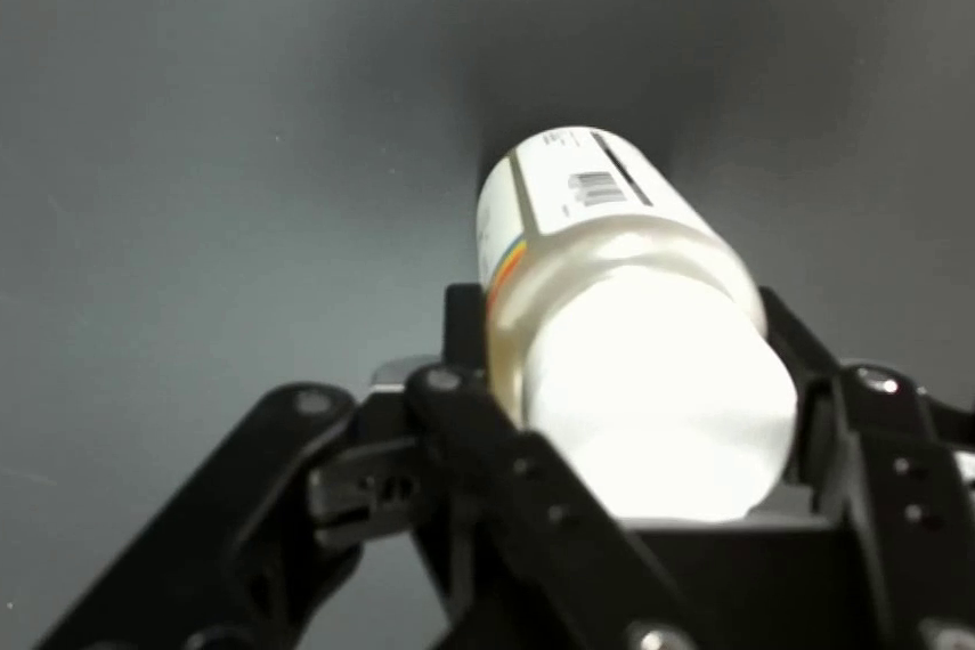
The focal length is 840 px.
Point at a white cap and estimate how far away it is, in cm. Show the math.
Location: (658, 383)
Edges: (572, 299), (759, 501)
Span in the image = √((759 - 572)² + (501 - 299)²) = 275 px
Real span ≈ 4.4 cm
Distance from the camera = focal length × real span / span in the image = 840 × 4.4 / 275 = 13.4 cm
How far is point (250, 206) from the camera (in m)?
0.228
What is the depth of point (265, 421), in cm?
11.3
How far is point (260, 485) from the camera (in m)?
0.099
